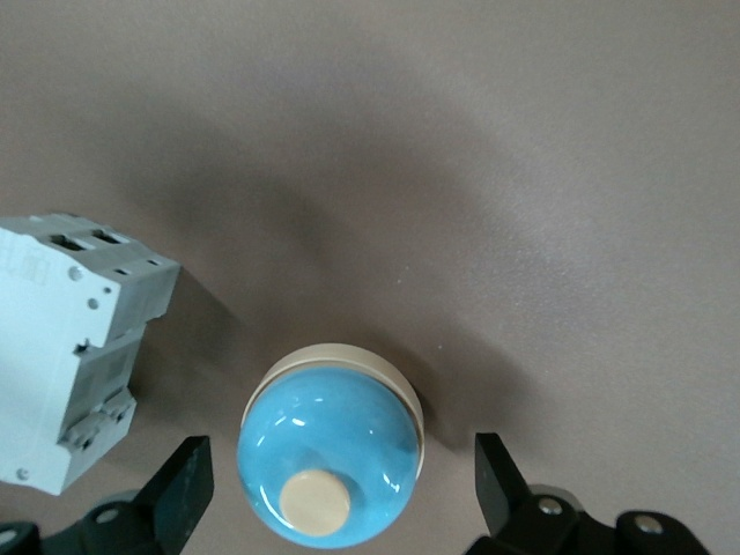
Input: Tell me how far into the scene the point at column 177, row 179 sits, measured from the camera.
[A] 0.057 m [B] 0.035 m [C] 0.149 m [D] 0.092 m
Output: [C]
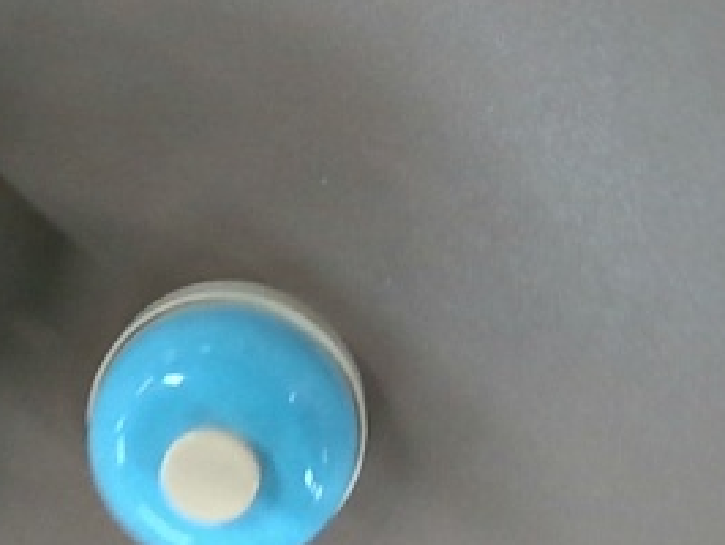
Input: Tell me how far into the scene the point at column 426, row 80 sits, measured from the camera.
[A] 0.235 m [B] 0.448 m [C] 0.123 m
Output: [A]
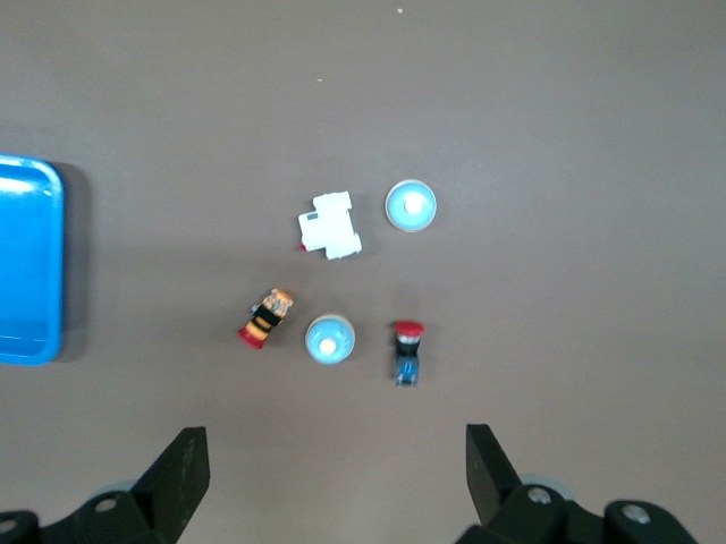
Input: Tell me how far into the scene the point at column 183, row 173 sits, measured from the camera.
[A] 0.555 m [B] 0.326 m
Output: [A]
